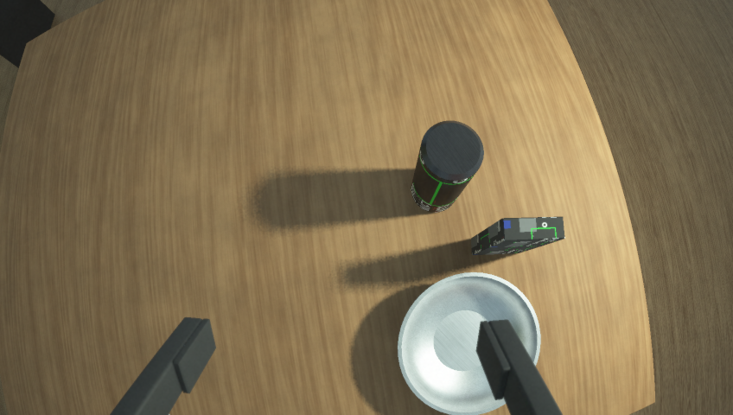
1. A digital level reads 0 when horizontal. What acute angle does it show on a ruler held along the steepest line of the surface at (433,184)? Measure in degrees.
90
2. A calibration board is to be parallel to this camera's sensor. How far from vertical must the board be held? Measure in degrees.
77
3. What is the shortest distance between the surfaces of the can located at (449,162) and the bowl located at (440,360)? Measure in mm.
72
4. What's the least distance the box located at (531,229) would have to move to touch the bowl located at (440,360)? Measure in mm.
22
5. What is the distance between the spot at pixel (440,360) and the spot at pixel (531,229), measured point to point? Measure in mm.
183
